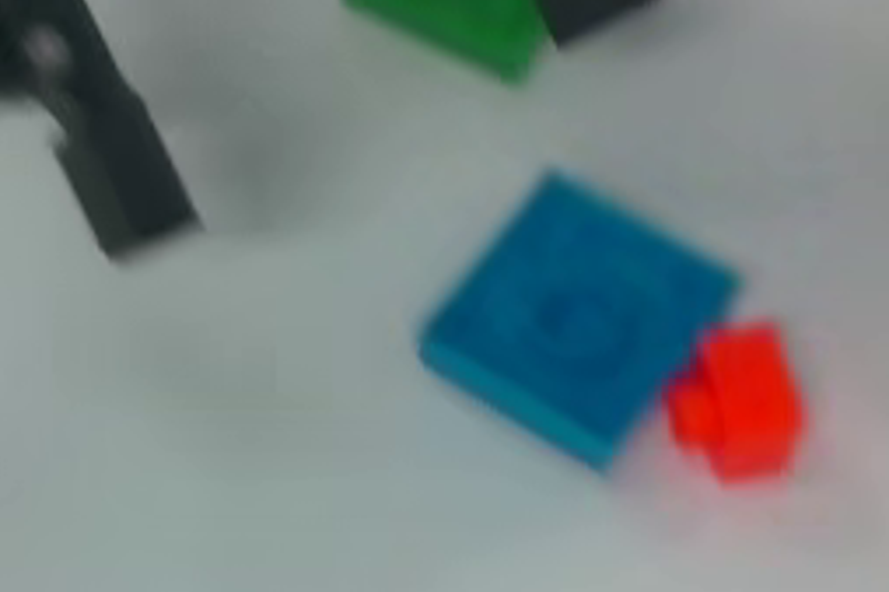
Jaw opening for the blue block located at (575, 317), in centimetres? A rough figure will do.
3 cm

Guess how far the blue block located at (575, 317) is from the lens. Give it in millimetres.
284 mm

